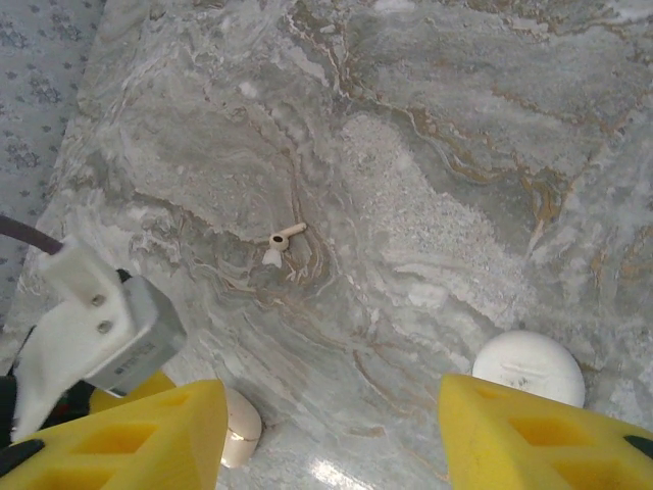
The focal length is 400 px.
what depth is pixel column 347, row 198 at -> Roughly 29.4cm.
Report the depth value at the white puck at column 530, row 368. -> Roughly 18.6cm.
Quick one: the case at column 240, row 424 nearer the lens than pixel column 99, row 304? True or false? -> false
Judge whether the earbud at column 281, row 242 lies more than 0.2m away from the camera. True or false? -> true
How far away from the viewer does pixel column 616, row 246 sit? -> 19.5cm, roughly.
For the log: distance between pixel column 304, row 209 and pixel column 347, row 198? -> That's roughly 4.0cm.
